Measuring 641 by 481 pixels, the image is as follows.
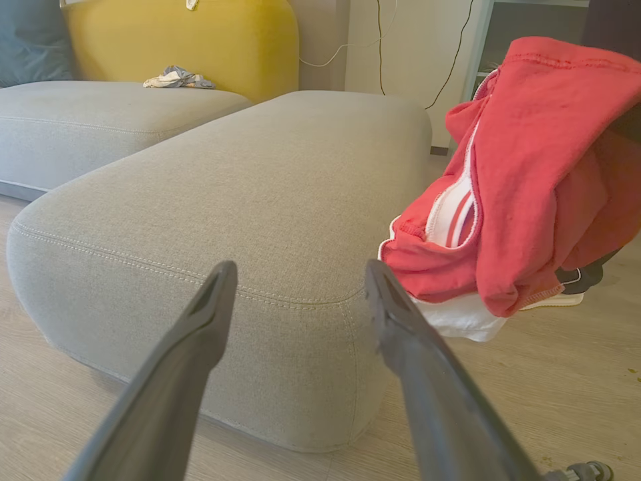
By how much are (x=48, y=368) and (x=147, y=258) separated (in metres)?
0.474

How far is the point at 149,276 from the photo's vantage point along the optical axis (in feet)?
1.186

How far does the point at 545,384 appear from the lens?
646 mm

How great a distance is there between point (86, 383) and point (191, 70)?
43.27 inches

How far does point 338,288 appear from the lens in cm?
34.6

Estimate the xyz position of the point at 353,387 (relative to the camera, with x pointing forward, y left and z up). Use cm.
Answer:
(36.3, -3.6, -16.0)

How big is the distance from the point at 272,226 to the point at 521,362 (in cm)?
61.9

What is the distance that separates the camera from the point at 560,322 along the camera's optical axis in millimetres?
784

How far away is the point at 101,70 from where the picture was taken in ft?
4.287

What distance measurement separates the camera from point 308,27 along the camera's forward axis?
1263 mm

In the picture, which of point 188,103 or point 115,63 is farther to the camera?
point 115,63

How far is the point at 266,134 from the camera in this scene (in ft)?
2.152

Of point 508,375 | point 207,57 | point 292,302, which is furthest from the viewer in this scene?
point 207,57

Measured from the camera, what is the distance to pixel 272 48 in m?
1.139

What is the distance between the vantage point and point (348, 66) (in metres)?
1.473

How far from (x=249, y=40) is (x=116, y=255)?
1017mm

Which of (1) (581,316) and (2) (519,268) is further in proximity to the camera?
(1) (581,316)

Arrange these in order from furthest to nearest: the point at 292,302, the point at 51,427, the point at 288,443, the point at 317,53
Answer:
the point at 317,53 > the point at 51,427 > the point at 288,443 > the point at 292,302

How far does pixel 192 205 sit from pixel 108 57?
1.312 m

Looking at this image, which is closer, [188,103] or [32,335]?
[32,335]

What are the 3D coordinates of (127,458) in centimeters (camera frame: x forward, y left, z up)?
(5.6, 3.4, -3.9)

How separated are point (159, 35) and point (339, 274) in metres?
1.313

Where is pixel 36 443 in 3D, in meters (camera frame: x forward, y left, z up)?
(0.499, 0.458, -0.329)
